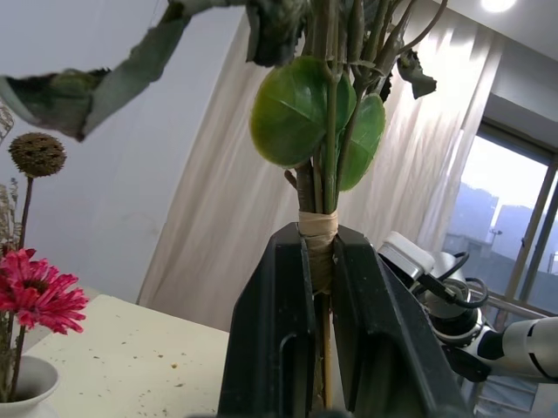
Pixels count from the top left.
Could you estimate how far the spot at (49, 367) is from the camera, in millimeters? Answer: 225 mm
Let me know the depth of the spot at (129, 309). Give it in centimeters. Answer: 67.8 cm
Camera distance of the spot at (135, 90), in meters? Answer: 0.090 m
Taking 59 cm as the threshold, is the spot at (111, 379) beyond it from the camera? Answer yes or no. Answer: No
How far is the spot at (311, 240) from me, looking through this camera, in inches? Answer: 3.5 in
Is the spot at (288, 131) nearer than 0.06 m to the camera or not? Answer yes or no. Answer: No
